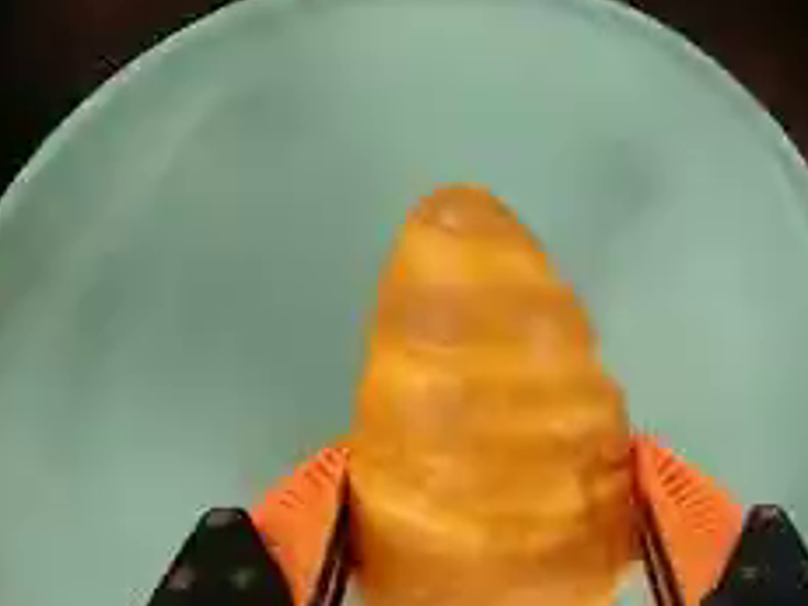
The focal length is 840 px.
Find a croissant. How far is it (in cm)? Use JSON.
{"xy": [487, 415], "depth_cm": 16.2}
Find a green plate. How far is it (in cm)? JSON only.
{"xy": [148, 345], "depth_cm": 20.1}
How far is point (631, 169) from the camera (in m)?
0.23
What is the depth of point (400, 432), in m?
0.16
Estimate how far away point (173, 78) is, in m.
0.19
